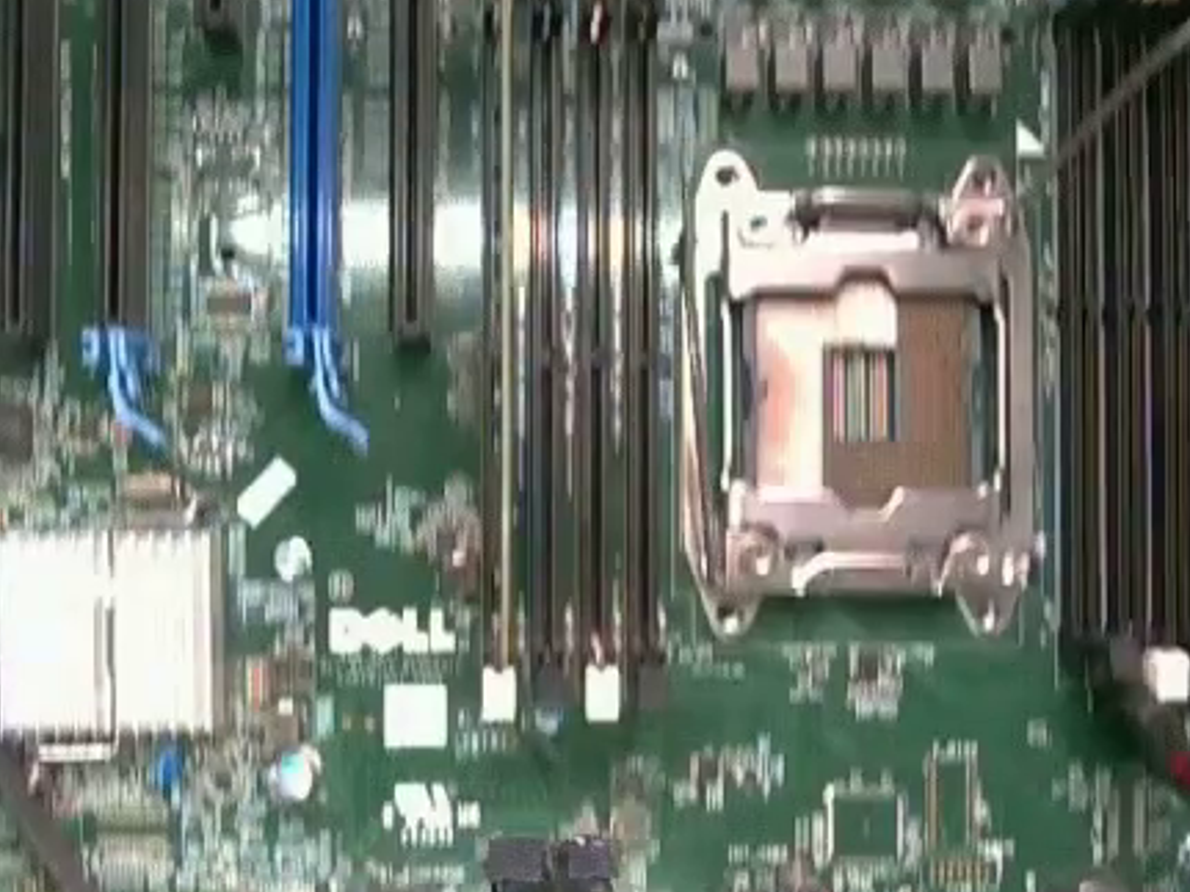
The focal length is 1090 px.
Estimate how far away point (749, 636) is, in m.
0.23
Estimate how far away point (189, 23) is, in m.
0.23
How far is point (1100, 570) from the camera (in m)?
0.23
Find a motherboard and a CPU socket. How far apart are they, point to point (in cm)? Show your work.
Motherboard: at (578, 385), depth ~ 23.2 cm
CPU socket: at (854, 376), depth ~ 23.3 cm
Gap in the image plane ~ 5.9 cm
Depth gap = 23.3 - 23.2 = 0.1 cm
Straight-line distance = sqrt(gap in the image plane**2 + depth gap**2) = sqrt(5.9**2 + 0.1**2) = 5.9 cm
